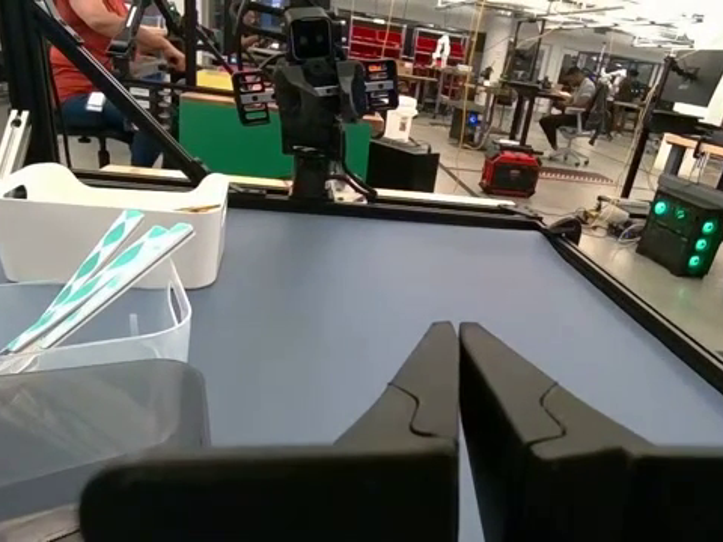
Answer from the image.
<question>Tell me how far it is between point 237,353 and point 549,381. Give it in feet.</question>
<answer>1.1 ft</answer>
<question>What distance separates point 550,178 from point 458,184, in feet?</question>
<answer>4.0 ft</answer>
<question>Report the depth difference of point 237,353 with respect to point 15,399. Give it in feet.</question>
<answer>0.4 ft</answer>
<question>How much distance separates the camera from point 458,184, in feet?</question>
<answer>13.6 ft</answer>
